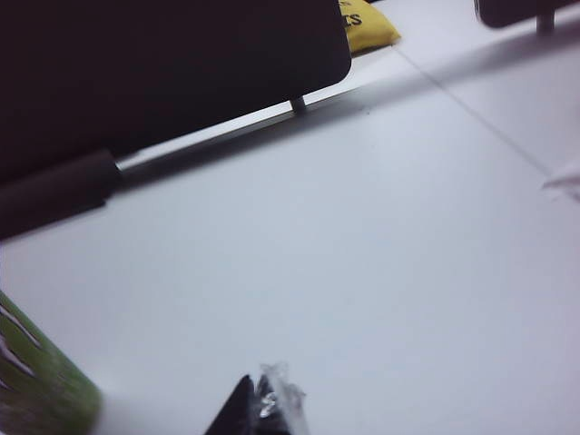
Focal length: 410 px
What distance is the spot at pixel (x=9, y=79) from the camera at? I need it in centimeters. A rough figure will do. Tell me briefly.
61 cm, roughly.
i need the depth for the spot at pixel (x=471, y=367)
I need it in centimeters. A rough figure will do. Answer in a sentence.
That's 23 cm.
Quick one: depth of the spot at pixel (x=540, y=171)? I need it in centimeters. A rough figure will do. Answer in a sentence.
I'd say 35 cm.
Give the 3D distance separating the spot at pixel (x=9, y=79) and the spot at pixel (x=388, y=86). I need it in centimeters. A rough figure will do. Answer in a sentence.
They're about 57 cm apart.
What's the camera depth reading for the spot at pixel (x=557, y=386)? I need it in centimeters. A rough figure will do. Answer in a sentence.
I'd say 21 cm.
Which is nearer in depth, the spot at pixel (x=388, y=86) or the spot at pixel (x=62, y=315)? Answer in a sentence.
The spot at pixel (x=62, y=315) sits closer.
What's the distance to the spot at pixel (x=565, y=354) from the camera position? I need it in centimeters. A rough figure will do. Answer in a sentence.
It's roughly 22 cm from the lens.
